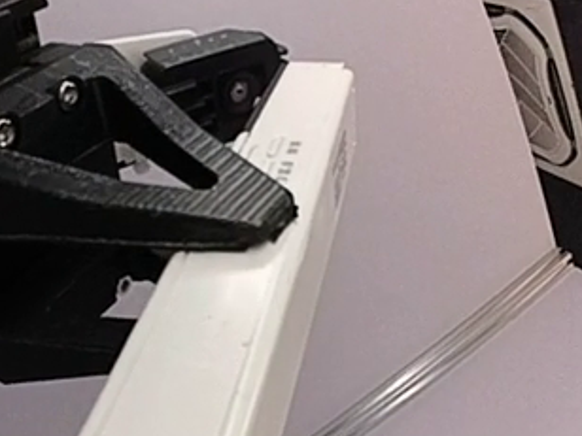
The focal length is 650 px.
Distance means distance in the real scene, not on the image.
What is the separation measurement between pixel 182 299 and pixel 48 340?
0.052 metres

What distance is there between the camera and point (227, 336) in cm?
9.9

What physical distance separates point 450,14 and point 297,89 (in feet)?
1.939

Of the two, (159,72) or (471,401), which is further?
(471,401)

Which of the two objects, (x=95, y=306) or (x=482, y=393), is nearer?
(x=95, y=306)

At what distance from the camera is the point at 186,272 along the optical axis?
11.2 centimetres

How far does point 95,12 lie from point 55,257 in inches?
18.07

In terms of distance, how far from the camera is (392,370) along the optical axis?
0.870 meters

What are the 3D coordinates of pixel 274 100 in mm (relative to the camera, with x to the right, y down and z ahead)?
(-4, -31, 170)

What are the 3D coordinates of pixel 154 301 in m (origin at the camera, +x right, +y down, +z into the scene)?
(-0.023, 0.014, 0.106)

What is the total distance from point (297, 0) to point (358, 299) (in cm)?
36.9

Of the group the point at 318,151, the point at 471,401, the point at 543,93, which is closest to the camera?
the point at 318,151

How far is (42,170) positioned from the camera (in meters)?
0.119

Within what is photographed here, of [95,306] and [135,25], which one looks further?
[135,25]

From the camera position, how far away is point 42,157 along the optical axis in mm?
136

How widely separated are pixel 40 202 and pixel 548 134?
289.7 cm

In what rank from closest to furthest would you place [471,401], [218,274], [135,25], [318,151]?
[218,274] → [318,151] → [135,25] → [471,401]

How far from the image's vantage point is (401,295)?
0.825 meters

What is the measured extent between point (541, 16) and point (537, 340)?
1.882 m

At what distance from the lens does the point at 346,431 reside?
2.793 ft

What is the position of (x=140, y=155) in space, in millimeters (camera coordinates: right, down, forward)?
(-37, -16, 157)

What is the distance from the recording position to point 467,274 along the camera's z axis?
0.862m

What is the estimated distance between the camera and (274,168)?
0.462 feet
